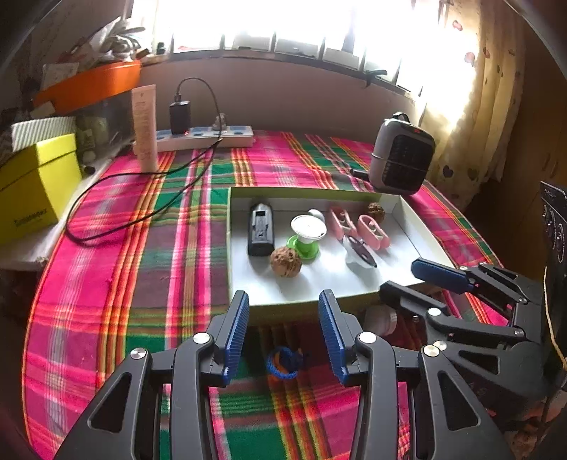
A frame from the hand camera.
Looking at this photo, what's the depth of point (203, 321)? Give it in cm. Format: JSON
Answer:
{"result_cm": 15.8}
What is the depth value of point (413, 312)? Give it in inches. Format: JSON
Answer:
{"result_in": 4.4}
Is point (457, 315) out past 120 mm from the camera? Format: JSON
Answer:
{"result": true}
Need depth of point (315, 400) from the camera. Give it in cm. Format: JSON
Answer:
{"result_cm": 12.6}
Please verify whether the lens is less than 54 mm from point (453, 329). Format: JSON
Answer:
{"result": false}
